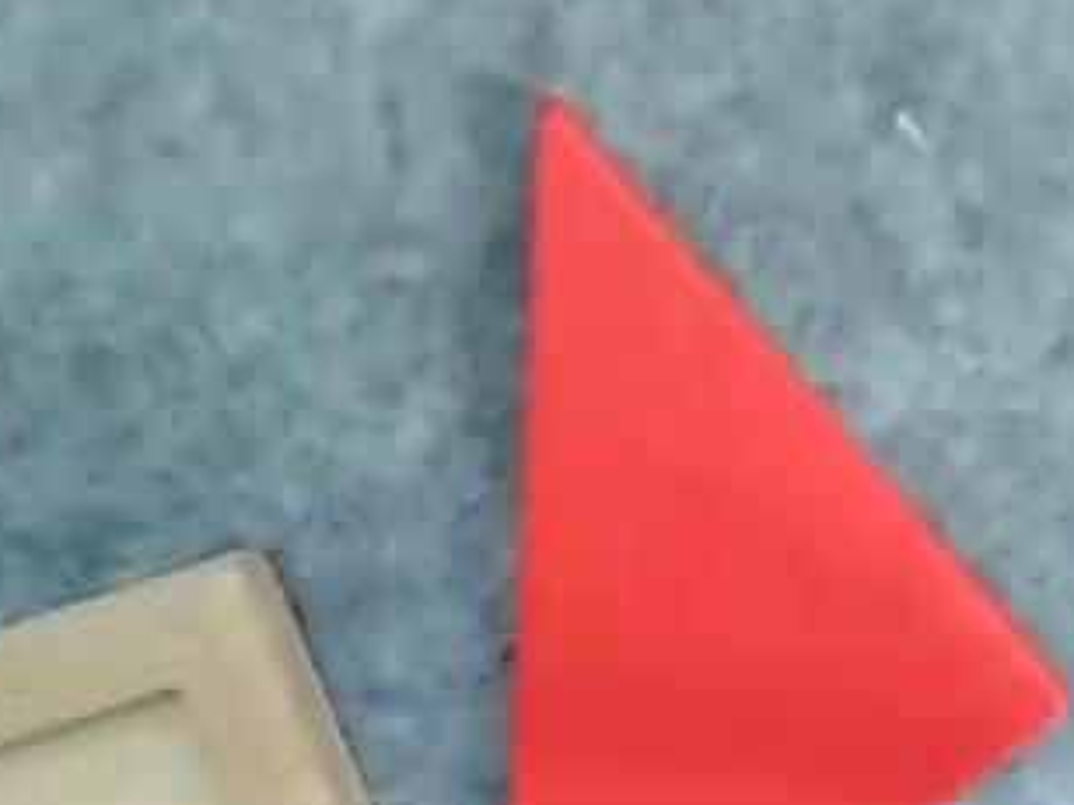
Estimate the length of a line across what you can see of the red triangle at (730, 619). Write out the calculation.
Physical size ≈ 4.4 cm
Edge pixels: (522, 611), (1018, 632)
Size in pixels = √((1018 - 522)² + (632 - 611)²) = 496 px
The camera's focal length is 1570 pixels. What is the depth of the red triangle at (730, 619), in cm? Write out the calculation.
Depth = focal length · physical size / size in pixels = 1570 · 4.4 / 496 = 13.9 cm
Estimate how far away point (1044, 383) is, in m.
0.138
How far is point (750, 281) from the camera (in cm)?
13.8
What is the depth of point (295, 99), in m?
0.138
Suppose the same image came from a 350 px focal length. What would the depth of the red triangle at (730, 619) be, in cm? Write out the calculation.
Depth = focal length · physical size / size in pixels = 350 · 4.4 / 496 = 3.1 cm
